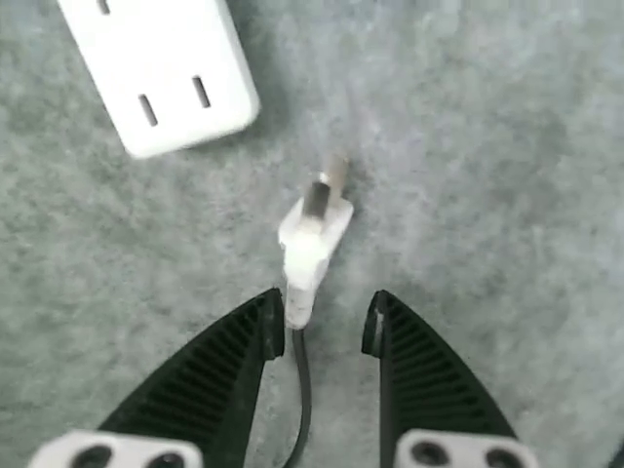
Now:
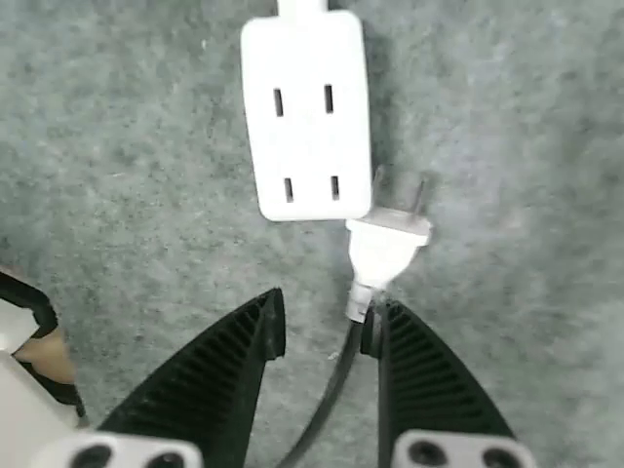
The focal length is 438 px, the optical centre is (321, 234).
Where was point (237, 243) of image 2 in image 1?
[67, 213]
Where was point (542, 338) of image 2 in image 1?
[437, 268]
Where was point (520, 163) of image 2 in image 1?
[360, 61]
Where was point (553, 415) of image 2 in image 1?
[473, 358]
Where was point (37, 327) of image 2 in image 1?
out of view
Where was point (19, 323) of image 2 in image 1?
out of view
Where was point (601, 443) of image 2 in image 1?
[532, 381]
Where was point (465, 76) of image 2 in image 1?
out of view
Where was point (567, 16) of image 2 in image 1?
out of view
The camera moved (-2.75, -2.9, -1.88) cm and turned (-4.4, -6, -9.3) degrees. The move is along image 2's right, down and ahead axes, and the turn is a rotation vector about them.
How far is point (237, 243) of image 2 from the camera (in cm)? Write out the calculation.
Same point in image 1: (67, 213)
Lens distortion: small
With the camera's turn undone = (67, 213) rotated by (4.4, 6, 9.3) degrees = (132, 146)
Disparity in x = 132 - 237 = -105 px
Pixels from centre = 132 - 321 = -189 px
Depth = (focal length * move right - pixels from centre * move ahead) / disparity = (438 * (-2.75) - (-189) * (-1.88)) / (-105) = (-1204.5 - 355.32) / (-105) = -1559.82 / (-105) = 14.9 cm
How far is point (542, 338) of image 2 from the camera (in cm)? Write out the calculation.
Same point in image 1: (437, 268)
Lens distortion: small
With the camera's turn undone = (437, 268) rotated by (4.4, 6, 9.3) degrees = (482, 258)
Disparity in y = 258 - 338 = -80 px
Pixels from centre = 258 - 234 = 24 px
Depth = (focal length * move down - pixels from centre * move ahead) / disparity = (438 * (-2.9) - 24 * (-1.88)) / (-80) = (-1270.2 - (-45.12)) / (-80) = -1225.08 / (-80) = 15.3 cm
